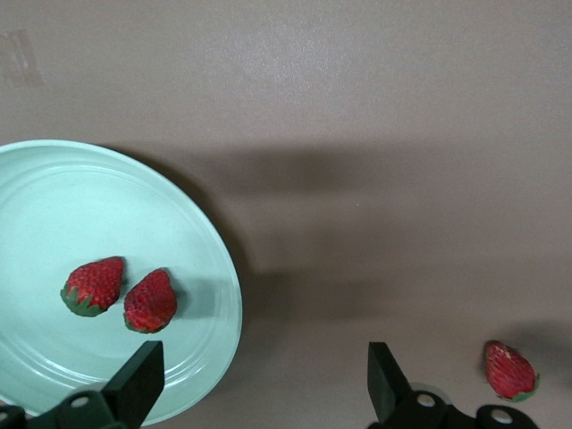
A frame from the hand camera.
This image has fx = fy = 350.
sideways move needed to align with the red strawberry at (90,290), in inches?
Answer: The arm's lateral step to align the jaws with the red strawberry at (90,290) is 4.4 inches to the left.
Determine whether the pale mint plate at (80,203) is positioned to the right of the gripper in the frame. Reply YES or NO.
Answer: NO
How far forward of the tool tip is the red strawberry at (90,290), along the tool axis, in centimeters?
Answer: In the pointing direction, the distance still to close between the jaws and the red strawberry at (90,290) is 5.0 centimeters.
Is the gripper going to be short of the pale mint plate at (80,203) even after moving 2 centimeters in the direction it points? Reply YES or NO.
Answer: YES
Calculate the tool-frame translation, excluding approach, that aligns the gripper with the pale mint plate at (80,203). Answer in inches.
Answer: The in-plane displacement from the gripper axis to the pale mint plate at (80,203) amounts to 4.7 inches to the left and 2.6 inches up.
